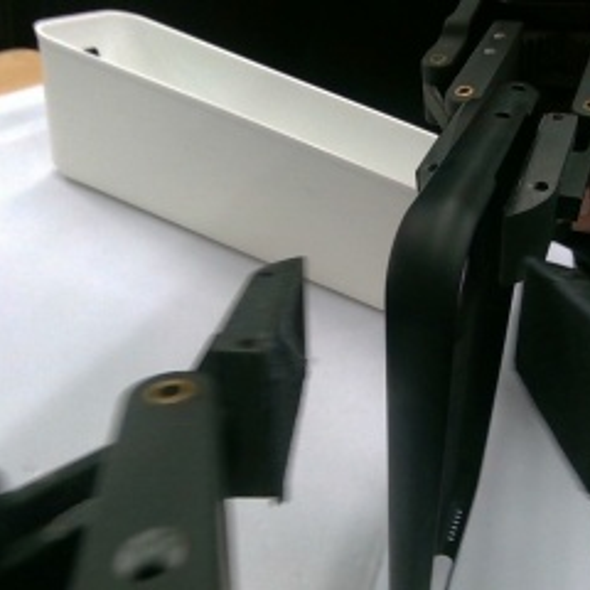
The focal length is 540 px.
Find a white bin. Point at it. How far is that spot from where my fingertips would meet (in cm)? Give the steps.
Where the fingertips would meet: at (406, 304), depth ≈ 11.2 cm
White bin: at (205, 138), depth ≈ 31.1 cm
Ahead = object depth − fingertip depth = 31.1 − 11.2 = 19.9 cm
Right of the fingertips ≈ -9.9 cm
Down from the fingertips ≈ -9.3 cm
Total distance = √(ahead² + right² + down²) = √(19.9² + (-9.9)² + (-9.3)²) = 24.1 cm
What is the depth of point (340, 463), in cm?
25.6
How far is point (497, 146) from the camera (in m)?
0.123
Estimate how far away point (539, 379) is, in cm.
9.8
